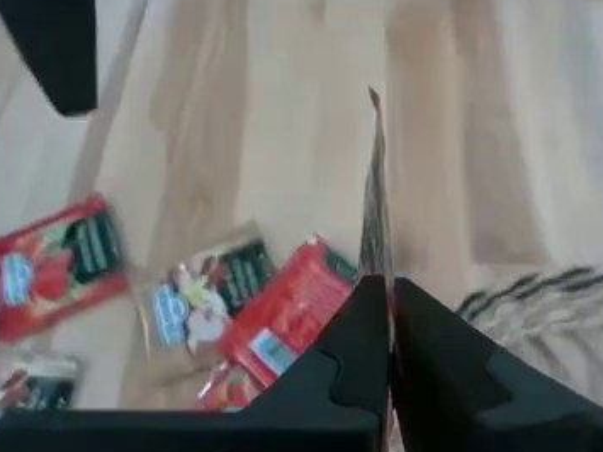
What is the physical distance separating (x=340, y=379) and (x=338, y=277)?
216 mm

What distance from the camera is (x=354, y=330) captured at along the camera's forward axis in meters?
0.08

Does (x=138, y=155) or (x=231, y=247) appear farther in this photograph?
(x=138, y=155)

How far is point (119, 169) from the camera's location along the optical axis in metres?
0.34

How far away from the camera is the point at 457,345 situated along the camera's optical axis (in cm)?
7.4

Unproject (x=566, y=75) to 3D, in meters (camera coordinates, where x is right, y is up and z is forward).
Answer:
(0.163, 0.092, 0.325)

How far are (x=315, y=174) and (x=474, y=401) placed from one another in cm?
26.6

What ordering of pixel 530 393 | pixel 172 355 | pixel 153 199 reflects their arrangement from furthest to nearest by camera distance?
pixel 153 199 → pixel 172 355 → pixel 530 393

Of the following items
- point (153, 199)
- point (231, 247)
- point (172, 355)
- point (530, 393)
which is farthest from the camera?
point (153, 199)

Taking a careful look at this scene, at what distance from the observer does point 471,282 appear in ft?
0.92

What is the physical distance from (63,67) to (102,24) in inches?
12.46

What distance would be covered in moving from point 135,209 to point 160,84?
0.311ft

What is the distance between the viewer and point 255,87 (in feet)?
1.17

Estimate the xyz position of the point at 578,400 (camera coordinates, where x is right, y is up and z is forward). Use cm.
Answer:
(3.1, -2.0, 6.1)

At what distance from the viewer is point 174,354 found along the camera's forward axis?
0.28 metres

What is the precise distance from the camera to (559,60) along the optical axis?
0.33 m

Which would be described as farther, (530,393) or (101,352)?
(101,352)

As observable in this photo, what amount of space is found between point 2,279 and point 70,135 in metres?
0.10

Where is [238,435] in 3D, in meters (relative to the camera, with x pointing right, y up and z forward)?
(-0.004, -0.013, 0.036)

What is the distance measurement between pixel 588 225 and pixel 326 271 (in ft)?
0.46

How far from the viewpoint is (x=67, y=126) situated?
0.37 meters

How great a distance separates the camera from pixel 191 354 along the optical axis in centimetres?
28.3

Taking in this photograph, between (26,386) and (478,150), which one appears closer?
(26,386)
